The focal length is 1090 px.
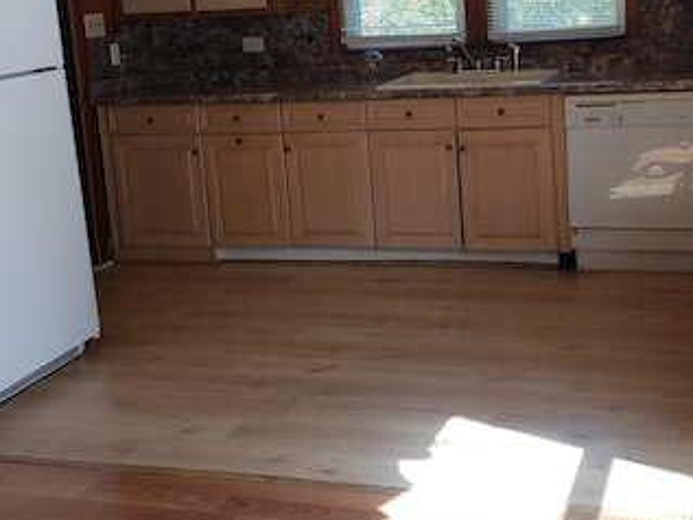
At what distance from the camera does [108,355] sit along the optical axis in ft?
14.1

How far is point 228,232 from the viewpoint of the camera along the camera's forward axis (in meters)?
5.54

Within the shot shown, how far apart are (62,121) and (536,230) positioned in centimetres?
218

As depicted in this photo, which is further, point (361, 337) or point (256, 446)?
point (361, 337)

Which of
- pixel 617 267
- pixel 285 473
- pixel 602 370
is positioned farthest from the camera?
pixel 617 267

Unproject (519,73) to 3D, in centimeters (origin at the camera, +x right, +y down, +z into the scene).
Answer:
(84, -91, 527)

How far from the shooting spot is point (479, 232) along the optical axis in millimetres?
5107

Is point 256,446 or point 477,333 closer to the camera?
point 256,446

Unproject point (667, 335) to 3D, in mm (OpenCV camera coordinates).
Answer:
(1185, 277, 4006)

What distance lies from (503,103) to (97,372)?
2.14 m

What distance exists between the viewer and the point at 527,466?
9.99 feet

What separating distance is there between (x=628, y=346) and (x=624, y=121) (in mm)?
1197

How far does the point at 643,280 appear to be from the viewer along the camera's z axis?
4.72 metres

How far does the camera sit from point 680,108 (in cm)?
456

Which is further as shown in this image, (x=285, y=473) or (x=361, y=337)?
(x=361, y=337)

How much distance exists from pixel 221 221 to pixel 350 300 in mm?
1058

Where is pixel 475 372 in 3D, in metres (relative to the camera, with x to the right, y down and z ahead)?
(0.45, 0.39, 3.80)

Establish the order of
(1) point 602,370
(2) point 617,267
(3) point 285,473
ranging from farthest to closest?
(2) point 617,267
(1) point 602,370
(3) point 285,473

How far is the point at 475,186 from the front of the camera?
5.04 metres

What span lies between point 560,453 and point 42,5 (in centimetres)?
237

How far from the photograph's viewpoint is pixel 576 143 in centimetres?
479

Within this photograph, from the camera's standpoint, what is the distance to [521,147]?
4.91m

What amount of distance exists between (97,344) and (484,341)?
1545mm
